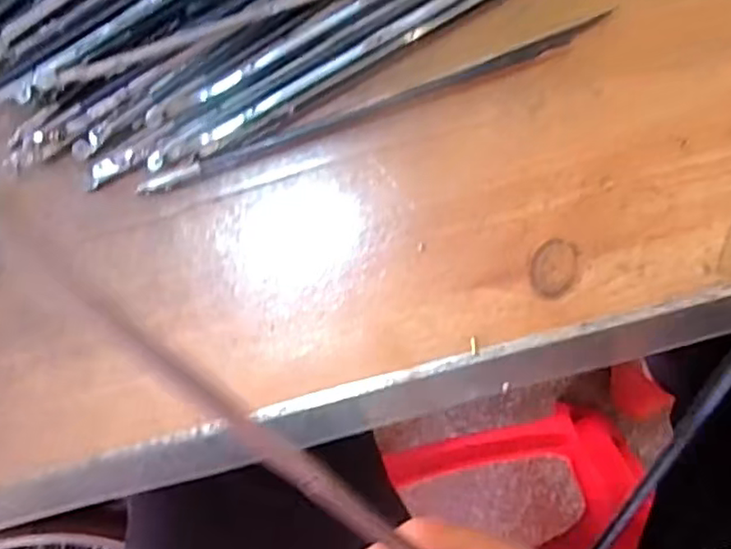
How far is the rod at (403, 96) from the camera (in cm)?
24.5
